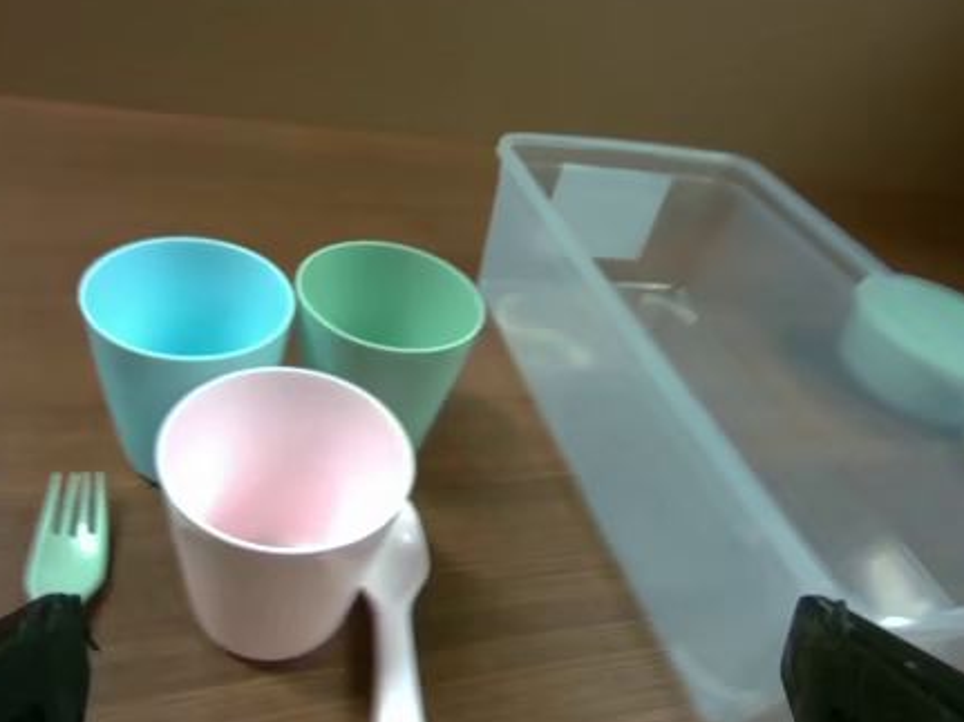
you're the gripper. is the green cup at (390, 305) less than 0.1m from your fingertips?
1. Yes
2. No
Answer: 2. No
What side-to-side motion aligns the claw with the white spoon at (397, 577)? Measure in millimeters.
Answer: Left by 17mm.
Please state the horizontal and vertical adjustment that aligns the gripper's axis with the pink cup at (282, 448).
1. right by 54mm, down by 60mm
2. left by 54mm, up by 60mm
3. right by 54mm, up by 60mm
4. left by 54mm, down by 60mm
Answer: 4. left by 54mm, down by 60mm
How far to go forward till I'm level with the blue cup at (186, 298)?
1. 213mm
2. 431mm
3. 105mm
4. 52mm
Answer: 1. 213mm
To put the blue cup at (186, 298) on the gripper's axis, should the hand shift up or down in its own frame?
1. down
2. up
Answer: 1. down
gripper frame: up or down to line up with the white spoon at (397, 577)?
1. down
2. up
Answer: 1. down
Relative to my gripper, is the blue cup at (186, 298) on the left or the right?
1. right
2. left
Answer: 2. left
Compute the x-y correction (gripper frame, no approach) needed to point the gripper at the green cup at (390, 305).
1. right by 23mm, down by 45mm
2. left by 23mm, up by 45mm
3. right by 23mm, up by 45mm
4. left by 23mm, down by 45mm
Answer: 4. left by 23mm, down by 45mm
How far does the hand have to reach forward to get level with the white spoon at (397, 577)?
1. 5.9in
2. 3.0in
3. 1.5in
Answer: 1. 5.9in
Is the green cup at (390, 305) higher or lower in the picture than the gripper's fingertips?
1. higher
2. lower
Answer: 1. higher
